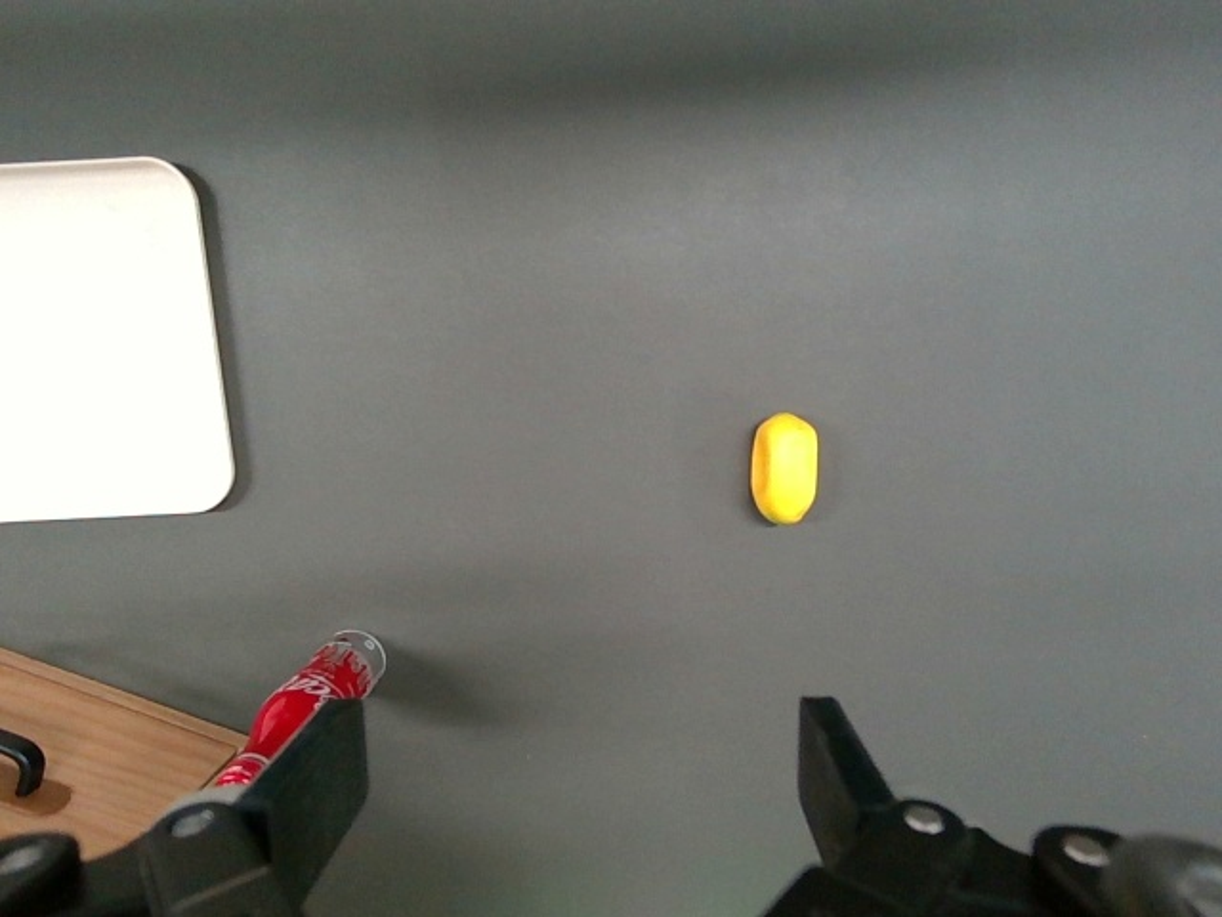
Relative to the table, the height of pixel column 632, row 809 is 0.0 centimeters.
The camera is 57.3 centimeters above the table.
